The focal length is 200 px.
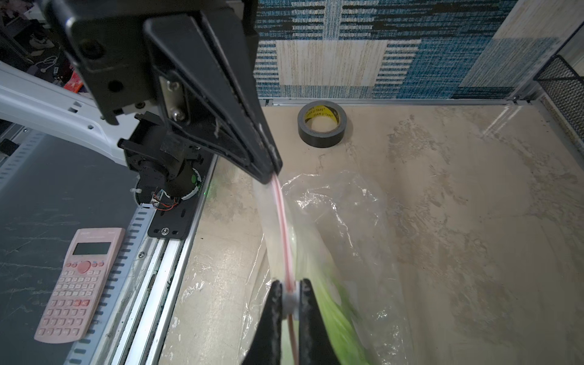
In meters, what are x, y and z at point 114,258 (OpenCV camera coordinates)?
(-0.295, 0.123, 0.345)

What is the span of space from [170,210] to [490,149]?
25.29 inches

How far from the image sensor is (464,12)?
15.83 inches

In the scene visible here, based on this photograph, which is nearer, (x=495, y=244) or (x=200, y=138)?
(x=200, y=138)

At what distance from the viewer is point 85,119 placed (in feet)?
0.863

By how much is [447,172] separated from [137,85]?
484mm

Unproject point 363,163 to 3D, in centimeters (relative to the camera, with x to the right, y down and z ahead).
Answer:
(15.3, -3.3, 41.9)

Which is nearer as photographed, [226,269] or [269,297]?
[269,297]

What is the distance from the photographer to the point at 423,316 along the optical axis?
0.946ft

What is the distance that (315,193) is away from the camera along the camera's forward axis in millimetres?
393

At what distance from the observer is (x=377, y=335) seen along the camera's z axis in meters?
0.281

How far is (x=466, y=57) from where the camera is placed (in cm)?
46.9

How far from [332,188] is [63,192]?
55.5 cm

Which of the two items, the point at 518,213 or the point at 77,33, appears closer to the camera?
the point at 77,33

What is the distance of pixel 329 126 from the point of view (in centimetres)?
47.2

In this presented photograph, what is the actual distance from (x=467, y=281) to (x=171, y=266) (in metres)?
0.468

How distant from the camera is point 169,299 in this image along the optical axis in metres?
0.321

